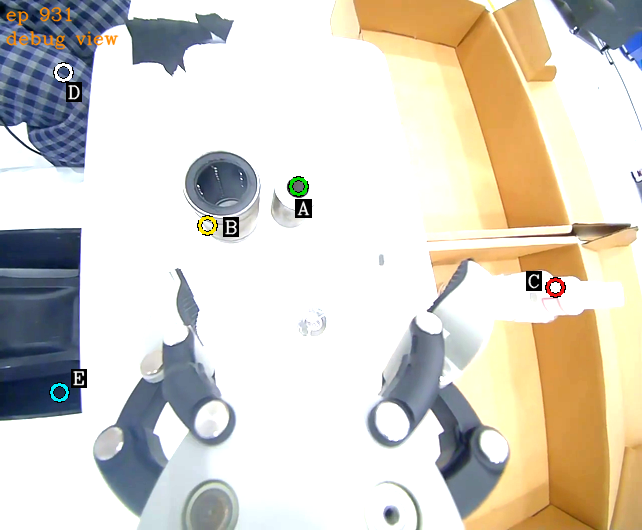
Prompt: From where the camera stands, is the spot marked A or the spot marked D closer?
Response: spot marked A

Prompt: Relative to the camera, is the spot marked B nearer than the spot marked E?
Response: yes

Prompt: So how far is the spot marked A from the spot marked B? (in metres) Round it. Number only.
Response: 0.08

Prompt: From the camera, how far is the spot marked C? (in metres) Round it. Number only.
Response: 0.15

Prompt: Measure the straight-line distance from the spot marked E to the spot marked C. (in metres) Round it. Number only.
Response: 0.69

